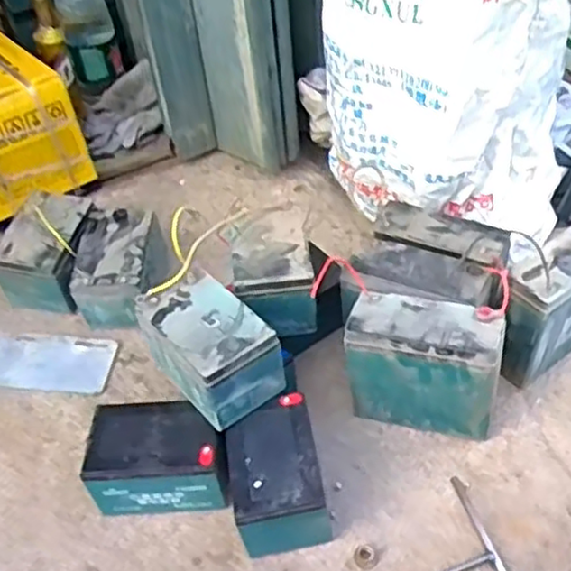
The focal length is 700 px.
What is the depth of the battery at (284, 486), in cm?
81.1
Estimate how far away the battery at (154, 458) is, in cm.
82.6
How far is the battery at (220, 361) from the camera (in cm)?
80.9
